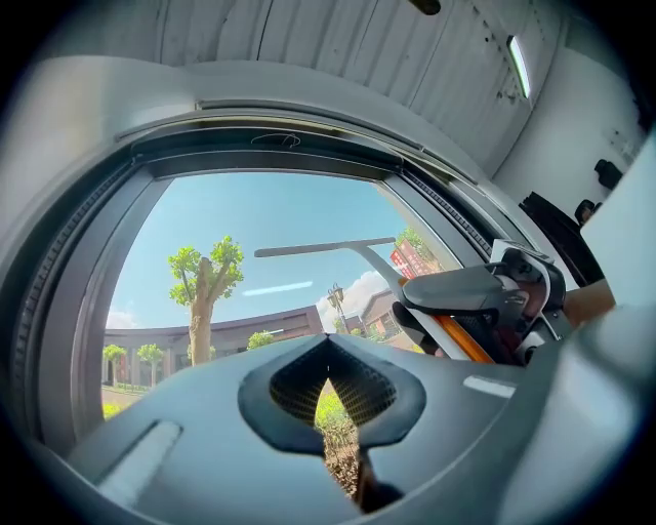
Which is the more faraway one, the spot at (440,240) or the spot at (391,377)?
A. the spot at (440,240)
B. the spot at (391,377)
A. the spot at (440,240)

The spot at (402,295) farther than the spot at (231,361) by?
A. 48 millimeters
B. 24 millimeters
A. 48 millimeters

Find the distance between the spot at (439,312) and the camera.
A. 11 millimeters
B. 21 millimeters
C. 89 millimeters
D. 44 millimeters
C. 89 millimeters

